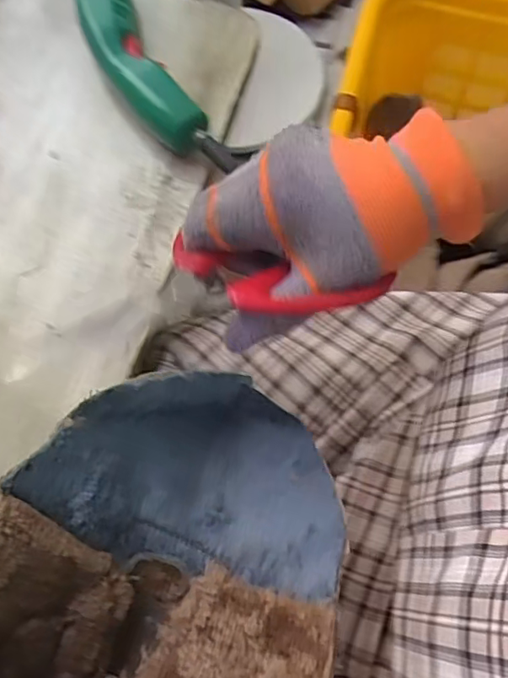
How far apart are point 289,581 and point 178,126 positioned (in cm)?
35.9

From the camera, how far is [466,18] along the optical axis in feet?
2.436

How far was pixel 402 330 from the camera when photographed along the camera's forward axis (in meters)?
0.446

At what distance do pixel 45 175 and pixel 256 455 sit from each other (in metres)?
0.317

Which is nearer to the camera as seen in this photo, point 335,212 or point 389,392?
point 335,212

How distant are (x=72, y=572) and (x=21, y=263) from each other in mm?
275

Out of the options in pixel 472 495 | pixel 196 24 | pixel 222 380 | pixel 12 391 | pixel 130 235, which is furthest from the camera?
pixel 196 24

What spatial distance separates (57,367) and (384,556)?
0.884 feet

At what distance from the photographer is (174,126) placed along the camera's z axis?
1.533 feet

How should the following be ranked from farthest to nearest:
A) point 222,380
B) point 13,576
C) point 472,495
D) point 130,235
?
point 130,235 > point 222,380 > point 13,576 > point 472,495

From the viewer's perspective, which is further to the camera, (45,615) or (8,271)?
(8,271)

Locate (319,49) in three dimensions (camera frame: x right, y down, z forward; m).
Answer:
(0.139, -0.595, 1.222)

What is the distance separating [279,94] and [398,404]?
96.9 centimetres

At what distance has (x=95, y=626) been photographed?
273 mm

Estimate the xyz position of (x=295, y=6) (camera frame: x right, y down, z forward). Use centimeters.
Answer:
(9.4, -72.4, 130.6)

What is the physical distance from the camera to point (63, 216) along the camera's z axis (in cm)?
47.0

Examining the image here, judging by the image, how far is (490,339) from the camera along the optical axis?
277 millimetres

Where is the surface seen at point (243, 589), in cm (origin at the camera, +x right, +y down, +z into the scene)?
(-0.5, 11.9, 25.6)

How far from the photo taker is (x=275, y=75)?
3.898 feet

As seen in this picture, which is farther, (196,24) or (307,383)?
(196,24)

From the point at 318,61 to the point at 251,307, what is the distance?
112.0 centimetres

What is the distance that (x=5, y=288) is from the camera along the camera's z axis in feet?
1.473

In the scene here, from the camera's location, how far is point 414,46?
0.786 m
